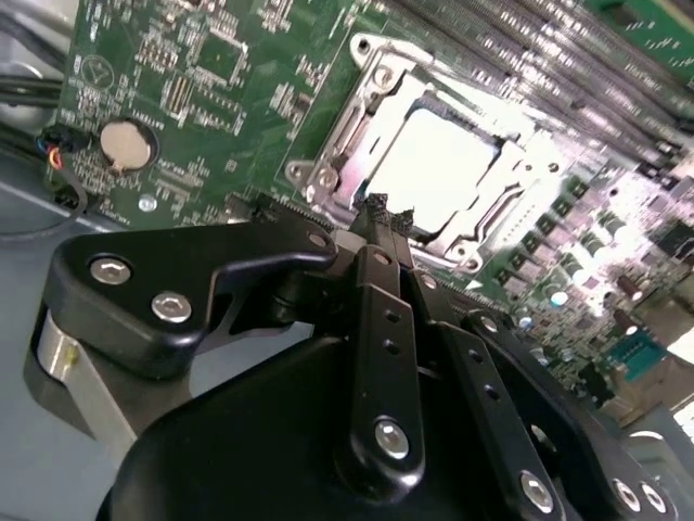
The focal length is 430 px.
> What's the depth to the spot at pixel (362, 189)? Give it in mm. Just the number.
181
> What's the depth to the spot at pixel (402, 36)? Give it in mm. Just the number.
156
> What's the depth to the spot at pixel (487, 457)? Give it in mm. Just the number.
68
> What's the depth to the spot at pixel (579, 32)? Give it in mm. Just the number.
153
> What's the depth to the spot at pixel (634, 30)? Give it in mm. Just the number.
145
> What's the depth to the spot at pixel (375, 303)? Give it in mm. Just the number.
94
